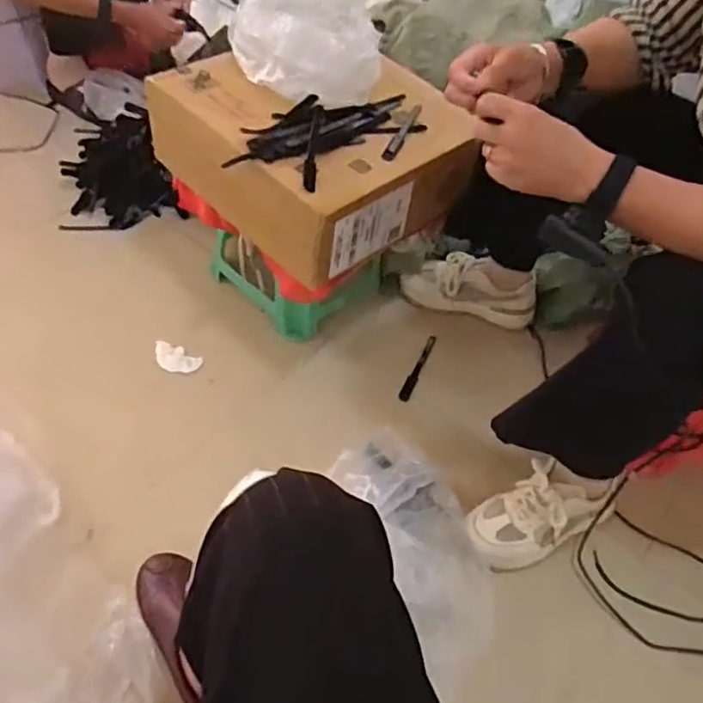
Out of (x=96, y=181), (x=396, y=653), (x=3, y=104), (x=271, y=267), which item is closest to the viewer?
(x=396, y=653)

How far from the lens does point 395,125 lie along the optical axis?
92.9 centimetres

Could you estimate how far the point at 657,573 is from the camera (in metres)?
0.931

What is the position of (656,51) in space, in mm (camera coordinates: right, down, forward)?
(375, -368, 779)

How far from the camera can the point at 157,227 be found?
1258mm

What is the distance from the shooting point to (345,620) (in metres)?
0.419

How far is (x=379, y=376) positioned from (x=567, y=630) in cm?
47.7

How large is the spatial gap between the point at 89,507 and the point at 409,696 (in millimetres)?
634

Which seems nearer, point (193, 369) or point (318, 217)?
point (318, 217)

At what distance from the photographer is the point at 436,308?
117.6 centimetres

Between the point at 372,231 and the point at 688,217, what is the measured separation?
433 millimetres

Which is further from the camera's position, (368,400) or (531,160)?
(368,400)

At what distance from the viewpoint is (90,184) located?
1273 millimetres

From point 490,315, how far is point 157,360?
0.591m

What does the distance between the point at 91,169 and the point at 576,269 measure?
956 mm

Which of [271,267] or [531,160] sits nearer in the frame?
[531,160]

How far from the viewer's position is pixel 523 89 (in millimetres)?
699

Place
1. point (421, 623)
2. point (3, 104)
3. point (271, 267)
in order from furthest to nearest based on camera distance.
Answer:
1. point (3, 104)
2. point (271, 267)
3. point (421, 623)

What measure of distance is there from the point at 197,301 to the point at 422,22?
74.8 centimetres

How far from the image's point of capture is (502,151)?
2.045 ft

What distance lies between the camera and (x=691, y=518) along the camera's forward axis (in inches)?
42.91

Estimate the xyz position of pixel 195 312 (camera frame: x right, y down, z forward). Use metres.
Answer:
(-0.280, -0.070, 1.137)

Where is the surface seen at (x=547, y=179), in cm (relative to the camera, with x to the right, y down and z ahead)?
(19.0, -16.6, 61.1)
